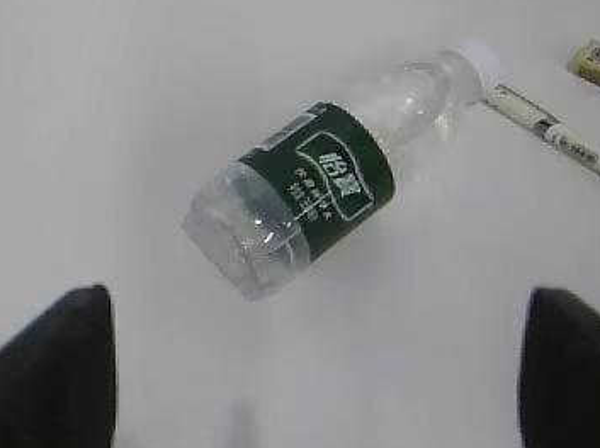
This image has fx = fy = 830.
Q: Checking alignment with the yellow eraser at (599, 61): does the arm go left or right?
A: The yellow eraser at (599, 61)? right.
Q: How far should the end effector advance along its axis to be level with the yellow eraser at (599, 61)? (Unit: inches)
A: Around 13.7 in forward.
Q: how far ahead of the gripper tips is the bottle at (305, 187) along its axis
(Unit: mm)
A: Looks like 231 mm.
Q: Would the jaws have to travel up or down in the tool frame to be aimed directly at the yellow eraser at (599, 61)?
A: You'd move down.
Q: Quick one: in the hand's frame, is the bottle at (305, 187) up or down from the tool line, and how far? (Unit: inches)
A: It's 3.2 in down.
